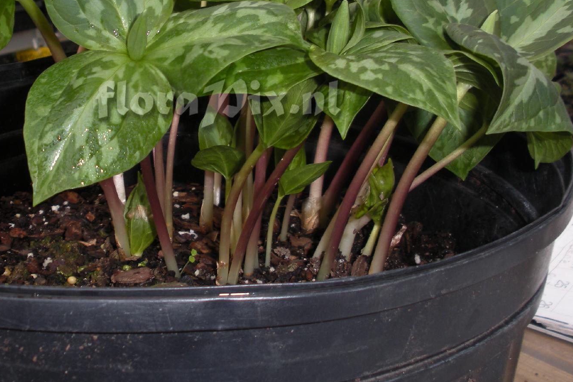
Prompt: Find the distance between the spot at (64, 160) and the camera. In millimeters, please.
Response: About 432 mm from the camera.

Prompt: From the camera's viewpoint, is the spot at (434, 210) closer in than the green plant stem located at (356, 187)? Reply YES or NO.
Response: NO

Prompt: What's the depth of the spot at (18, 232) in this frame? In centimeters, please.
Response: The camera is 62.7 cm from the spot at (18, 232).

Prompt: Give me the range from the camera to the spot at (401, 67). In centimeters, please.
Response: Estimated at 43.1 cm.

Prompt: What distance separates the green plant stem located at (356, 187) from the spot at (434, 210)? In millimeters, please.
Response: About 110 mm apart.

